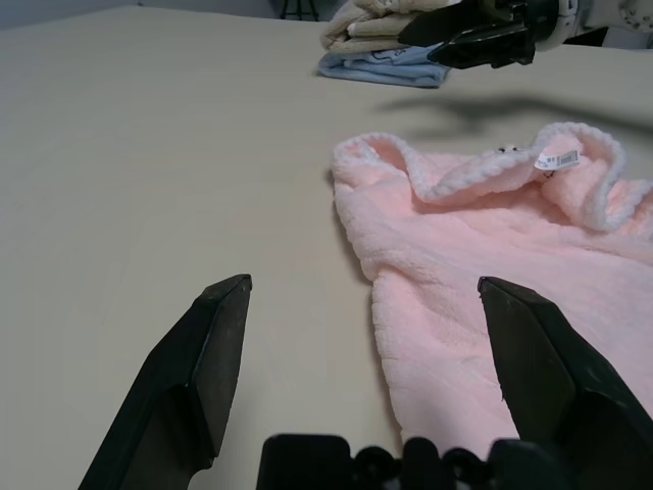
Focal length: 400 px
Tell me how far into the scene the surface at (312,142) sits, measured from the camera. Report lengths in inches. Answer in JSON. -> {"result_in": 15.4}
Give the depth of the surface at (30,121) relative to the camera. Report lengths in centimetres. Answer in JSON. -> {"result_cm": 45.1}
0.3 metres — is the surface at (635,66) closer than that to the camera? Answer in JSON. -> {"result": false}
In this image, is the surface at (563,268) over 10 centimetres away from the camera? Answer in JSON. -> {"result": true}
